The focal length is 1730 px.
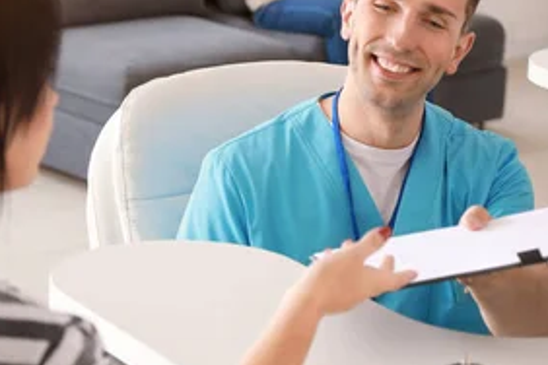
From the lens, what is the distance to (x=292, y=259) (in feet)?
7.22

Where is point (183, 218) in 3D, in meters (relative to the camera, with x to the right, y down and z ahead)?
(-0.13, 0.05, 2.43)

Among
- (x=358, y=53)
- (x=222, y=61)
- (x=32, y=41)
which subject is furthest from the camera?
(x=222, y=61)

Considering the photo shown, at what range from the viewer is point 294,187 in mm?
2311

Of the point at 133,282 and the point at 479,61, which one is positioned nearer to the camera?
the point at 133,282

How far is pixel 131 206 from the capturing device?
2.53 m

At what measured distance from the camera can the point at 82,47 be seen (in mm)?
5245

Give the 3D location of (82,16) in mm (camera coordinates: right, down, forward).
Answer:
(-615, -534, 5549)

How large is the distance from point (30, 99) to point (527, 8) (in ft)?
20.1

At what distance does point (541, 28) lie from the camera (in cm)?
736

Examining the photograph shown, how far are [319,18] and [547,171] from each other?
887 mm

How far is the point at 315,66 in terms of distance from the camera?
2717 millimetres

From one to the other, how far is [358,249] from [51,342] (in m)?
0.40

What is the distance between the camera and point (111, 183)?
255 centimetres

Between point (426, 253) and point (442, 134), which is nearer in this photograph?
point (426, 253)

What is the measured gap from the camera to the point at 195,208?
2.34 metres

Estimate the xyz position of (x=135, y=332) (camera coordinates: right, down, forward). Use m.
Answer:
(-0.14, 0.15, 1.79)

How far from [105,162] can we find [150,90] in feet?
0.41

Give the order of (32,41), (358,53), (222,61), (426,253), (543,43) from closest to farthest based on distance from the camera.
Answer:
(32,41), (426,253), (358,53), (222,61), (543,43)

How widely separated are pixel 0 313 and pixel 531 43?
6.18 m

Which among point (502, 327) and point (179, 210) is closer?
point (502, 327)

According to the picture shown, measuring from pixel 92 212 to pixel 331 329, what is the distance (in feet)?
2.87

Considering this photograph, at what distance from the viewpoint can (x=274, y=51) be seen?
5411 mm
